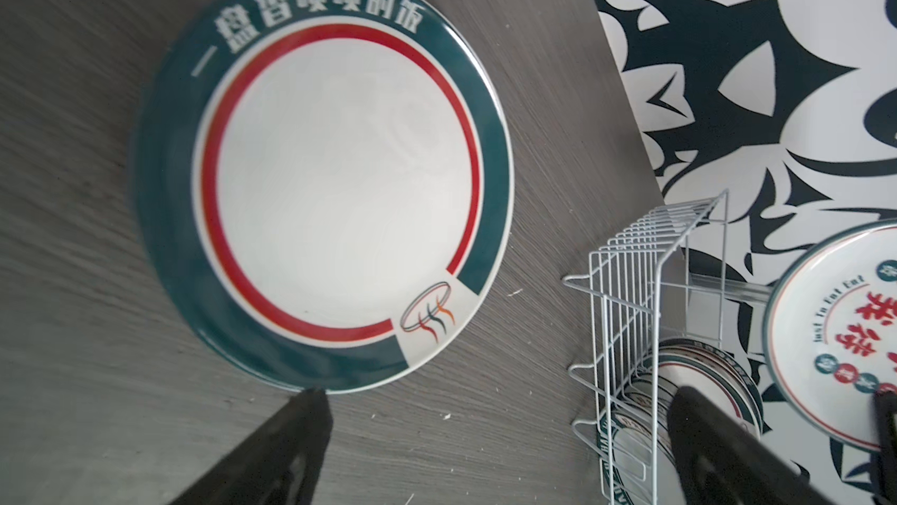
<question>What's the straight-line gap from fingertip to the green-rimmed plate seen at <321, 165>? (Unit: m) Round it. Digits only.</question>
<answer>0.13</answer>
